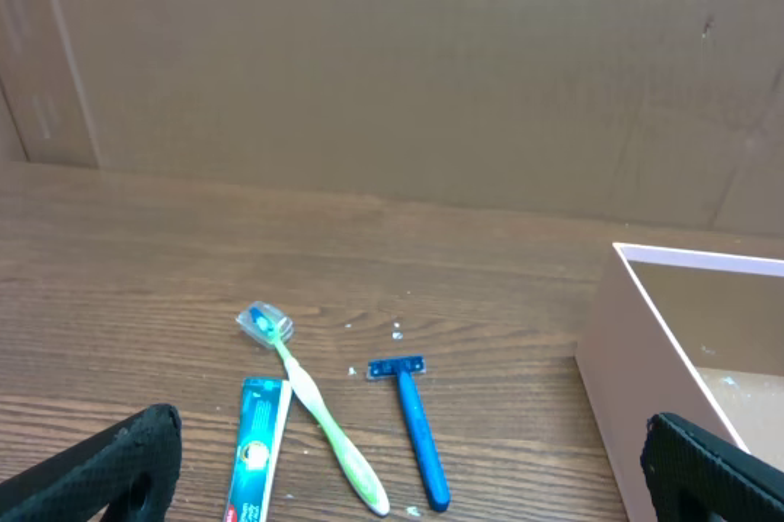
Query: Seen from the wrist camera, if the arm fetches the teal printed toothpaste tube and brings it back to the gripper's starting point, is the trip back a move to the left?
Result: no
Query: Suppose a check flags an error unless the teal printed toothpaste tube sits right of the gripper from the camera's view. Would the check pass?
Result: no
